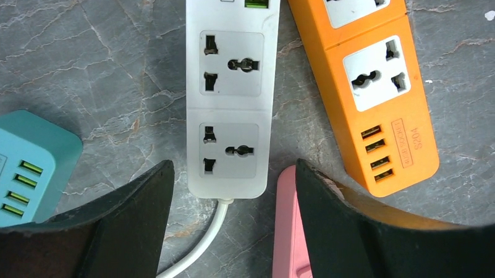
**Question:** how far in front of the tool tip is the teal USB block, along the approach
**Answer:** 0.5 centimetres

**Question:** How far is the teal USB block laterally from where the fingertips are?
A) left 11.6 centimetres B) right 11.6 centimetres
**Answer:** A) left 11.6 centimetres

